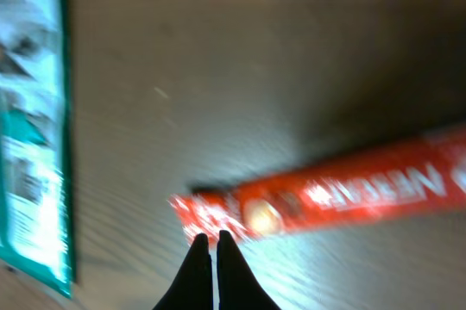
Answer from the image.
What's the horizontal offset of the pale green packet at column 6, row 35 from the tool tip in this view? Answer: left by 14.0 centimetres
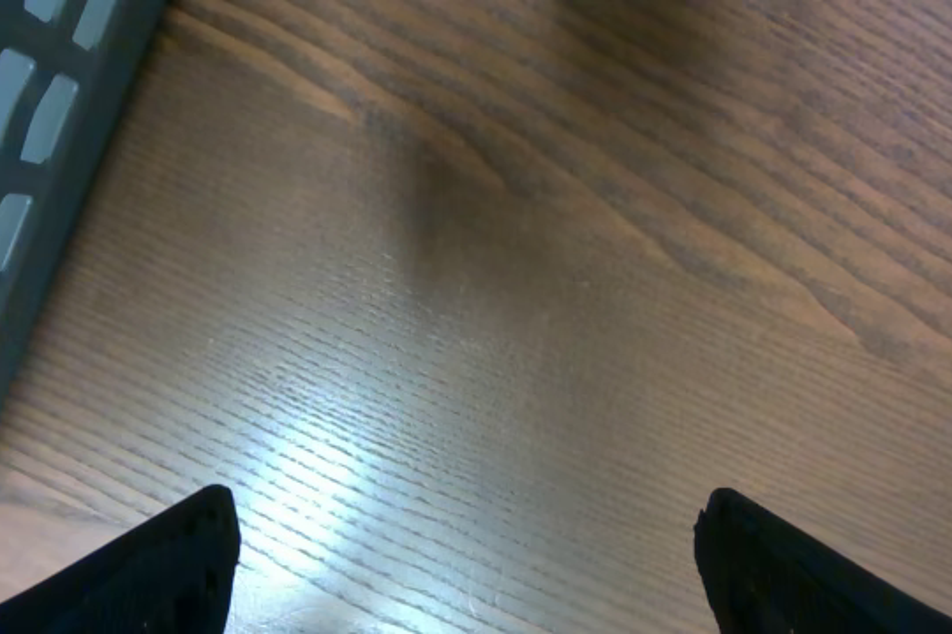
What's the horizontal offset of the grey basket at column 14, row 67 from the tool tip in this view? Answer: left by 11.0 centimetres
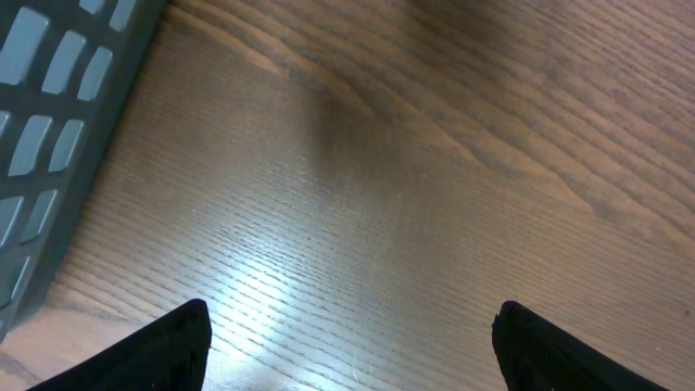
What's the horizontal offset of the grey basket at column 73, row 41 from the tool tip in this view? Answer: left by 11.0 centimetres
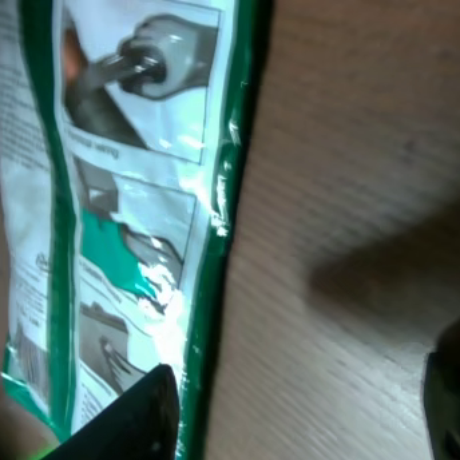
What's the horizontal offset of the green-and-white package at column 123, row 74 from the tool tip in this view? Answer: left by 4.4 centimetres
